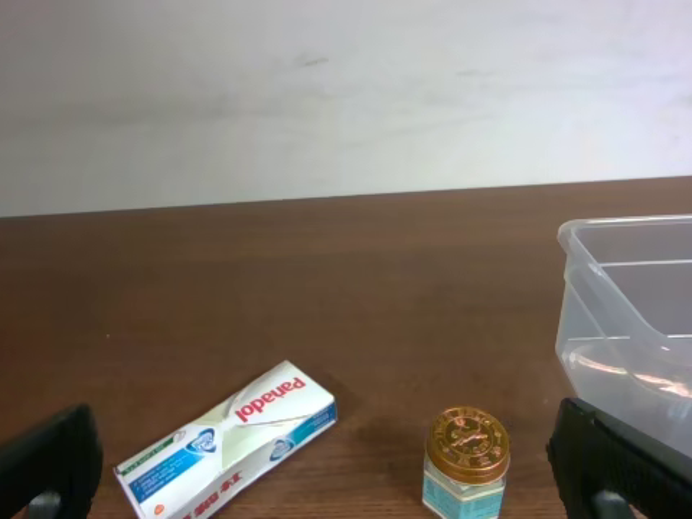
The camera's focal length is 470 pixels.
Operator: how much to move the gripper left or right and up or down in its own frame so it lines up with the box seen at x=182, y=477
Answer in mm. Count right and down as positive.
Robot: [-77, 136]
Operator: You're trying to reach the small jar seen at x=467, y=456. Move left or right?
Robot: right
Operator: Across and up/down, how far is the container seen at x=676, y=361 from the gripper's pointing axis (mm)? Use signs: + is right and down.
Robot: [158, 62]
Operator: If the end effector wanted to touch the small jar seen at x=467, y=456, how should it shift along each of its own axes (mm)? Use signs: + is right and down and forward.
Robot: [66, 108, 87]
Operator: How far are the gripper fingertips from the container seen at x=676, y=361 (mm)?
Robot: 196
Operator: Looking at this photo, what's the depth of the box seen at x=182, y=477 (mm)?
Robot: 243
